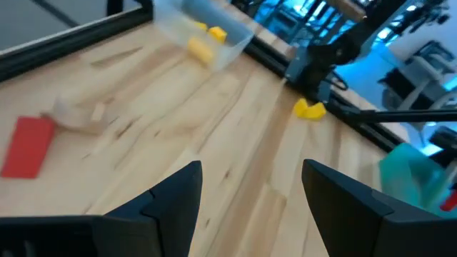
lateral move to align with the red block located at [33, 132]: Left 222 millimeters
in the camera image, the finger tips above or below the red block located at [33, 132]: Below
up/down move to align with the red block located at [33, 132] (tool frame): Down 30 millimeters
